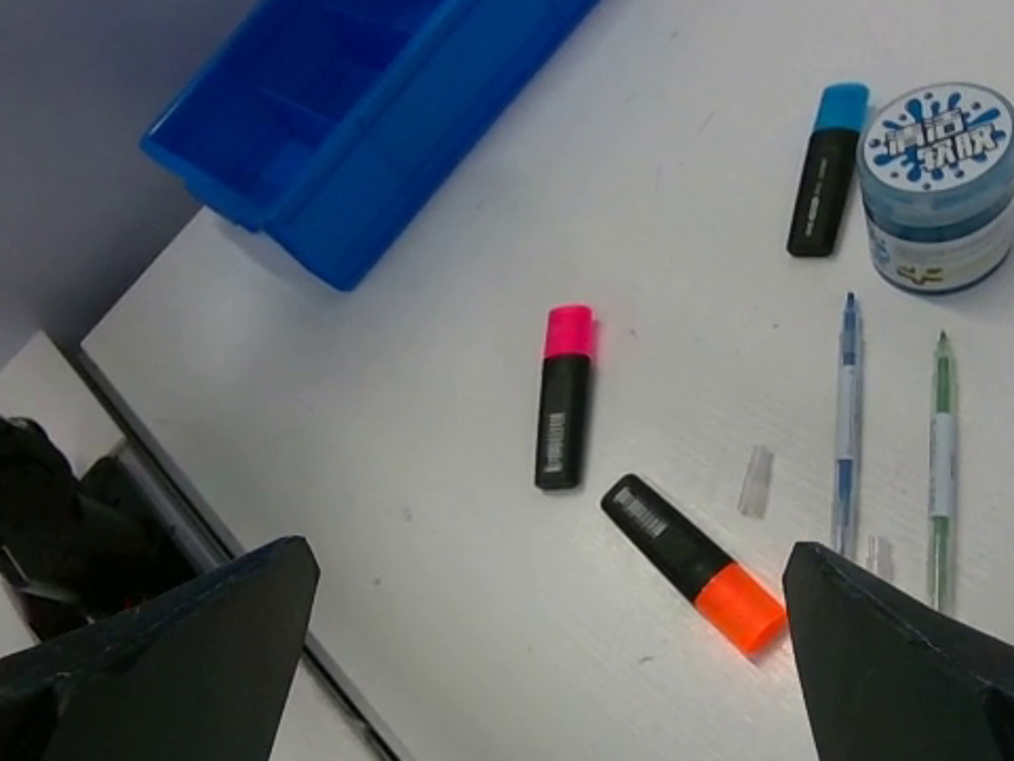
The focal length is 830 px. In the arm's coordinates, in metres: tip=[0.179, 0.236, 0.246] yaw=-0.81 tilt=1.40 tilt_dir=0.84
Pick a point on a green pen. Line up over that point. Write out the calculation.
Green pen: at (945, 376)
Going straight down, the gripper lands at: (796, 756)
Gap right in the picture ≈ 0.087 m
Gap up in the picture ≈ 0.156 m
Picture right, in the arm's axes = (cos(yaw), sin(yaw)) = (cos(-0.81), sin(-0.81)) = (0.689, -0.724)
Picture up, in the arm's axes = (-sin(yaw), cos(yaw)) = (0.724, 0.689)
Move = gap right · picture right + gap up · picture up = 0.087 · (0.689, -0.724) + 0.156 · (0.724, 0.689) = (0.173, 0.044) m
Goal = tip + move = (0.179, 0.236) + (0.173, 0.044) = (0.352, 0.280) m
Length of the move = √(0.173² + 0.044²) = 0.179 m
Lined up before the move (within 0.02 m)? 0.179 ≥ 0.02, so no
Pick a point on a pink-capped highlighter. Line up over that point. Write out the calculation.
Pink-capped highlighter: at (570, 338)
Going straight down, the gripper lands at: (796, 756)
Gap right in the picture ≈ -0.091 m
Gap up in the picture ≈ 0.216 m
Picture right, in the arm's axes = (cos(yaw), sin(yaw)) = (cos(-0.81), sin(-0.81)) = (0.689, -0.724)
Picture up, in the arm's axes = (-sin(yaw), cos(yaw)) = (0.724, 0.689)
Move = gap right · picture right + gap up · picture up = -0.091 · (0.689, -0.724) + 0.216 · (0.724, 0.689) = (0.094, 0.215) m
Goal = tip + move = (0.179, 0.236) + (0.094, 0.215) = (0.273, 0.451) m
Length of the move = √(0.094² + 0.215²) = 0.235 m
Lined up before the move (within 0.02 m)? 0.235 ≥ 0.02, so no
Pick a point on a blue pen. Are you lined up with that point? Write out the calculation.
Blue pen: at (850, 334)
Going straight down, the gripper lands at: (796, 756)
Gap right in the picture ≈ 0.050 m
Gap up in the picture ≈ 0.187 m
Picture right, in the arm's axes = (cos(yaw), sin(yaw)) = (cos(-0.81), sin(-0.81)) = (0.689, -0.724)
Picture up, in the arm's axes = (-sin(yaw), cos(yaw)) = (0.724, 0.689)
Move = gap right · picture right + gap up · picture up = 0.050 · (0.689, -0.724) + 0.187 · (0.724, 0.689) = (0.170, 0.093) m
Goal = tip + move = (0.179, 0.236) + (0.170, 0.093) = (0.349, 0.329) m
Length of the move = √(0.170² + 0.093²) = 0.194 m
Lined up (within 0.02 m)? 0.194 ≥ 0.02, so no
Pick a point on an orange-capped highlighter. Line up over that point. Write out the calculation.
Orange-capped highlighter: at (711, 580)
Going straight down, the gripper lands at: (796, 756)
Gap right in the picture ≈ -0.024 m
Gap up in the picture ≈ 0.072 m
Picture right, in the arm's axes = (cos(yaw), sin(yaw)) = (cos(-0.81), sin(-0.81)) = (0.689, -0.724)
Picture up, in the arm's axes = (-sin(yaw), cos(yaw)) = (0.724, 0.689)
Move = gap right · picture right + gap up · picture up = -0.024 · (0.689, -0.724) + 0.072 · (0.724, 0.689) = (0.036, 0.067) m
Goal = tip + move = (0.179, 0.236) + (0.036, 0.067) = (0.215, 0.303) m
Length of the move = √(0.036² + 0.067²) = 0.076 m
Lined up before the move (within 0.02 m)? 0.076 ≥ 0.02, so no
